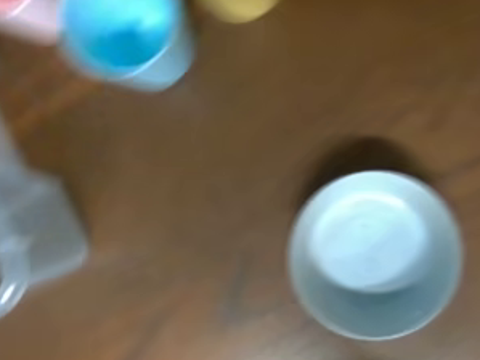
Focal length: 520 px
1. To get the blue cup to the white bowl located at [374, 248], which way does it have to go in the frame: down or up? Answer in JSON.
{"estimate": "down"}
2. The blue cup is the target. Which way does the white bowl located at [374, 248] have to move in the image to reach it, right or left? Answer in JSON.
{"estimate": "left"}
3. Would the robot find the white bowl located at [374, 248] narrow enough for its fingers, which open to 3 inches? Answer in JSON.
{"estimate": false}
